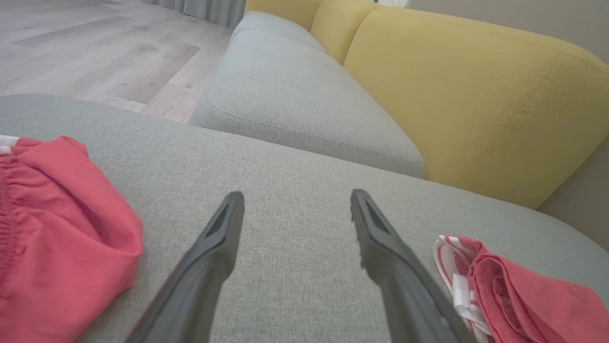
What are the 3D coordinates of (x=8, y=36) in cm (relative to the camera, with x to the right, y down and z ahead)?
(-143.9, -65.8, 119.2)

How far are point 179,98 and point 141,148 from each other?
1098 mm

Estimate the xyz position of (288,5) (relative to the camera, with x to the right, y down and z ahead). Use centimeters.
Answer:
(-14.2, -150.7, 246.0)

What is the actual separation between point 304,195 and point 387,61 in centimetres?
94.9

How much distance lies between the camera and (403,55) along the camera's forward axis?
0.972m

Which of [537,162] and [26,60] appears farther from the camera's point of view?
[26,60]

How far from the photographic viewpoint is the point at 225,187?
0.264m

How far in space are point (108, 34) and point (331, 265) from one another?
216.3cm

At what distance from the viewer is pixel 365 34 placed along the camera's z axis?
1331 mm

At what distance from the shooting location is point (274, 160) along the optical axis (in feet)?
1.150

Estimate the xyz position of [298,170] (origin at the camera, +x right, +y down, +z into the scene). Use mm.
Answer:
(-8, -1, 343)

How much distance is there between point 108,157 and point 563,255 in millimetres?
607

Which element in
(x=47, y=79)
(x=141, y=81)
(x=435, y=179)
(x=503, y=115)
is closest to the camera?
(x=503, y=115)

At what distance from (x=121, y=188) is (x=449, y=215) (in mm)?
383

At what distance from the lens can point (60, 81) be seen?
3.353 ft

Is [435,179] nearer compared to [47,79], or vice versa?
[435,179]

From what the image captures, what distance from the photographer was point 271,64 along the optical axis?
0.794m

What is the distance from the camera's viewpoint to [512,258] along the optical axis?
0.328 meters

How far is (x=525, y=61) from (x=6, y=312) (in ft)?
2.646

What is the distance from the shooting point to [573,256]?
407 mm

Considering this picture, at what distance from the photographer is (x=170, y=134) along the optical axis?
331 mm

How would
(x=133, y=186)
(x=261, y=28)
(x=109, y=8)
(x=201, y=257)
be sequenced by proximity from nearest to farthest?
(x=201, y=257)
(x=133, y=186)
(x=261, y=28)
(x=109, y=8)

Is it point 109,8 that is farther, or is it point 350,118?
point 109,8
